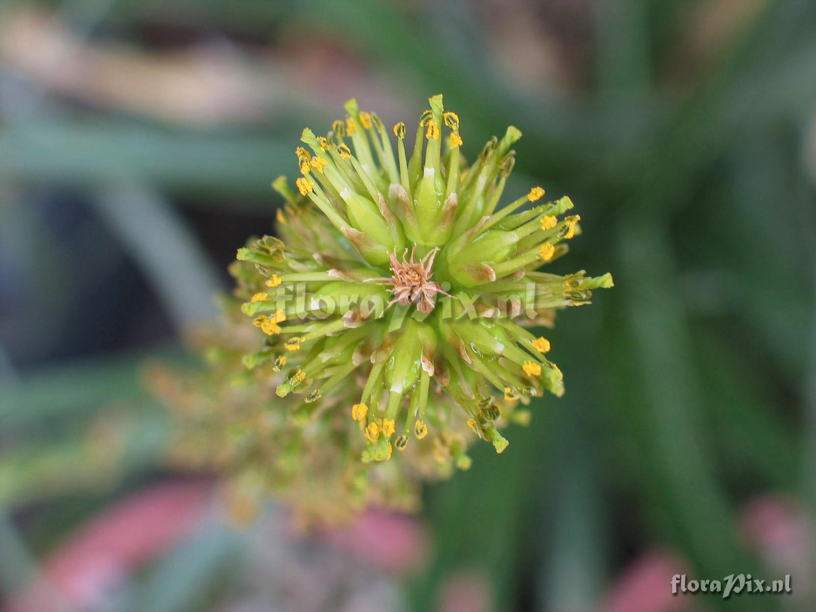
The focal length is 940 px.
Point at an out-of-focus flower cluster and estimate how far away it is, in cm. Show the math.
Location: (382, 317)
Edges: (241, 487), (519, 131)
Apparent size = sqrt((519 - 241)^2 + (487 - 131)^2) = 452 px
True size ≈ 5.0 cm
Distance from the camera = focal length * true size / apparent size = 940 * 5.0 / 452 = 10.4 cm
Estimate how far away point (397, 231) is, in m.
0.104
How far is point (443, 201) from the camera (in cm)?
10.4
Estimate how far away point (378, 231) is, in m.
0.104
